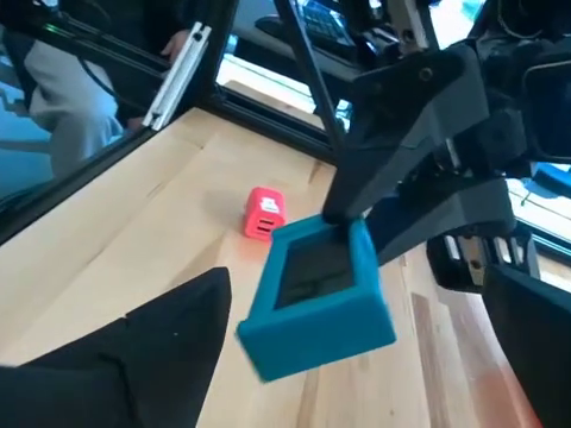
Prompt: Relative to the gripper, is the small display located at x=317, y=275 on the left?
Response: yes

